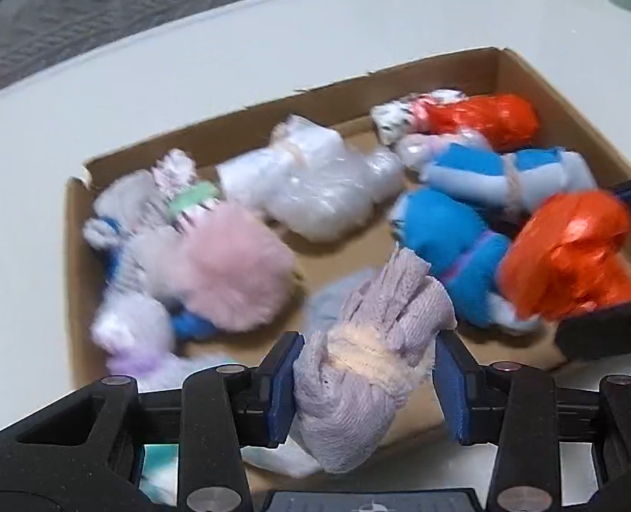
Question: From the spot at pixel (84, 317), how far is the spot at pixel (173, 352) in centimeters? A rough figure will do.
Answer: 5

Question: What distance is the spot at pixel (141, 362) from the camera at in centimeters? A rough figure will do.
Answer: 25

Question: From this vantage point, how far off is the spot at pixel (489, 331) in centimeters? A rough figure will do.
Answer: 26

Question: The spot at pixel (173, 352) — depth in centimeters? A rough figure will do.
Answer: 28

